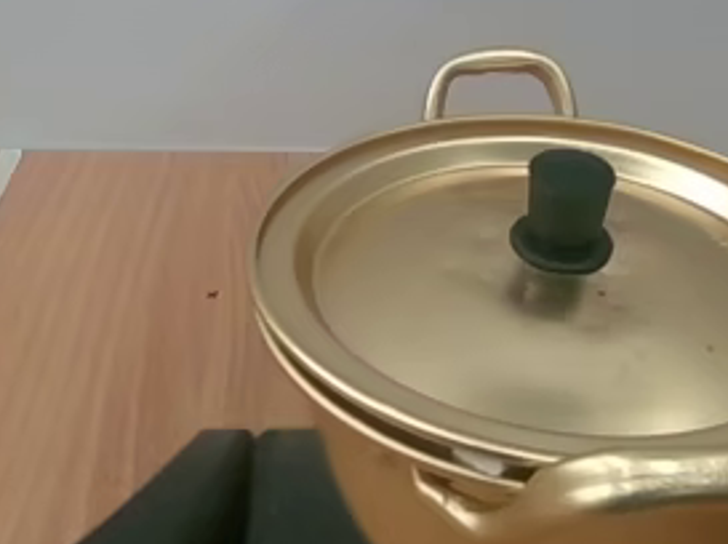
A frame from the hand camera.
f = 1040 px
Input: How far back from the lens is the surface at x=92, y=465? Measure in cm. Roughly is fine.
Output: 32 cm
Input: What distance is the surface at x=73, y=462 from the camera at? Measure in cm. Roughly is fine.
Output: 32 cm
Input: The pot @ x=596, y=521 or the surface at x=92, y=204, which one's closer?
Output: the pot @ x=596, y=521
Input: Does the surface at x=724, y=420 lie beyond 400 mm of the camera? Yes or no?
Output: no
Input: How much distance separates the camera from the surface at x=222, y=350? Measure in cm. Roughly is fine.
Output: 37 cm
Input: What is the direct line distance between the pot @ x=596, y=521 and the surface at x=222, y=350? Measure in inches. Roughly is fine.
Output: 8 in
